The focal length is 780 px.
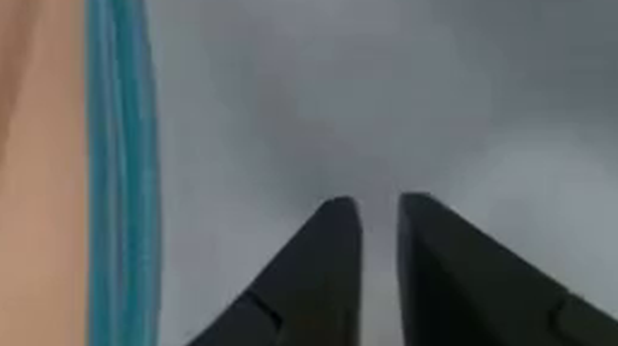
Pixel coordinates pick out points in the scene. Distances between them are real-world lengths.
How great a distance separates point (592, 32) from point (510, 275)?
87mm

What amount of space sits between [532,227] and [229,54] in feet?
0.223

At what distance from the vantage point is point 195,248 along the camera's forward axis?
0.456 ft

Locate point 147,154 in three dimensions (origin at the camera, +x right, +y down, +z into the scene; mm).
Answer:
(-31, -4, 149)

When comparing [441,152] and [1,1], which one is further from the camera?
[1,1]

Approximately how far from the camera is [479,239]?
0.091 metres

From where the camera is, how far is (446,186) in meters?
0.140

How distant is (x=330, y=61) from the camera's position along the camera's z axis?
155 millimetres

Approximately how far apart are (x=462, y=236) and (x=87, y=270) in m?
0.075

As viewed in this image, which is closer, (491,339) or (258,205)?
(491,339)

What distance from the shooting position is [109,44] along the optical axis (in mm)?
165

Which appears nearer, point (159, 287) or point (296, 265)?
point (296, 265)

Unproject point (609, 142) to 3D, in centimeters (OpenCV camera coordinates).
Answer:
(5.4, -0.5, 14.0)

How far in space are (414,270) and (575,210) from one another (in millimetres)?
52

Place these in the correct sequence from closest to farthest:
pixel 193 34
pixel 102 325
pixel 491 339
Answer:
pixel 491 339 < pixel 102 325 < pixel 193 34

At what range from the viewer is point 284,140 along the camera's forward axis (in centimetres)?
14.8

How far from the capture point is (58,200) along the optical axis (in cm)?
14.8

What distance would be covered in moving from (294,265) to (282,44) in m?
0.083

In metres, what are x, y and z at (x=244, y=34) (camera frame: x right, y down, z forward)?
(-0.014, -0.029, 0.160)

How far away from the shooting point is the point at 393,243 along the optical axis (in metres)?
0.135

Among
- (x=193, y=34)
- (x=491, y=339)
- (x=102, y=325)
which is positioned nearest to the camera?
(x=491, y=339)

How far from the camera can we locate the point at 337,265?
3.25 inches
